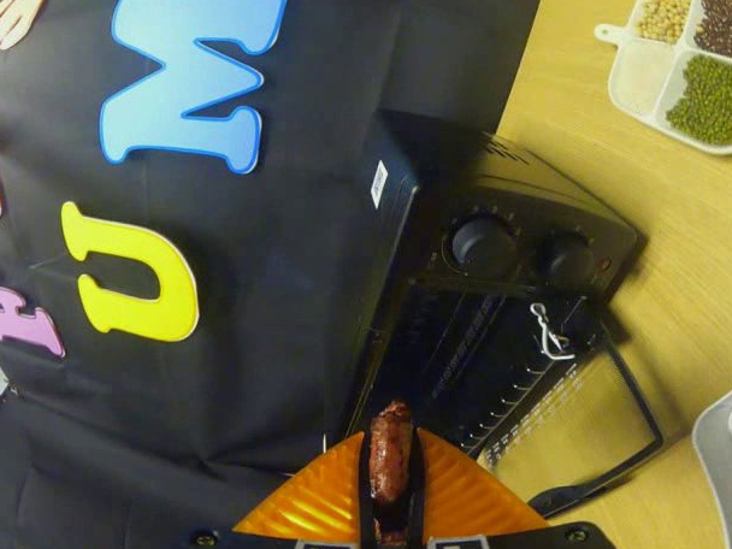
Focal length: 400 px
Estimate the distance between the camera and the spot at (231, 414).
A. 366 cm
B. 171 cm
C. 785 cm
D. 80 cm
D

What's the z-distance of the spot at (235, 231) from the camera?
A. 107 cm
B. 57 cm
B

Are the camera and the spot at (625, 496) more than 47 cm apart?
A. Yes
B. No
B

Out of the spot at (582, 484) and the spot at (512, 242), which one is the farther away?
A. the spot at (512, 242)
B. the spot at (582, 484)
B

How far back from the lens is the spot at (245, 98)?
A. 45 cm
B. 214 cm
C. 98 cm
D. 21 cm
A

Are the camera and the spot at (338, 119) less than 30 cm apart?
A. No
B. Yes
A

